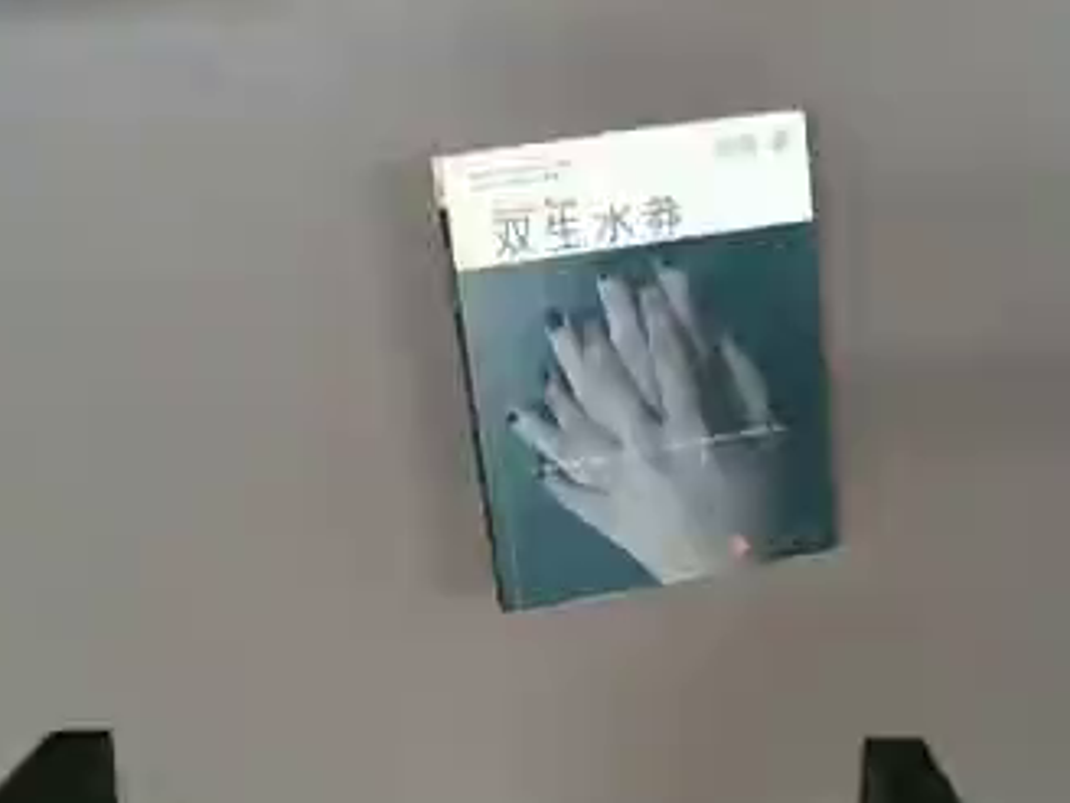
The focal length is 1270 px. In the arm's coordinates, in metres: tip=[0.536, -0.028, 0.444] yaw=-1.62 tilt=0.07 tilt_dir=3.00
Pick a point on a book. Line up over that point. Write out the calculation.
Book: pixel (641, 334)
Going straight down, the gripper lands at: (566, 281)
Offset right in the picture ≈ 0.033 m
Offset up in the picture ≈ -0.025 m
Picture right, in the arm's axes = (cos(yaw), sin(yaw)) = (cos(-1.62), sin(-1.62)) = (-0.049, -0.999)
Picture up, in the arm's axes = (-sin(yaw), cos(yaw)) = (0.999, -0.049)
Move = offset right × picture right + offset up × picture up = 0.033 × (-0.049, -0.999) + (-0.025) × (0.999, -0.049) = (-0.027, -0.032) m
Goal = tip + move = (0.536, -0.028) + (-0.027, -0.032) = (0.509, -0.060) m
Distance to move = √((-0.027)² + (-0.032)²) = 0.042 m
Lined up before the move (within 0.02 m)? 0.042 ≥ 0.02, so no
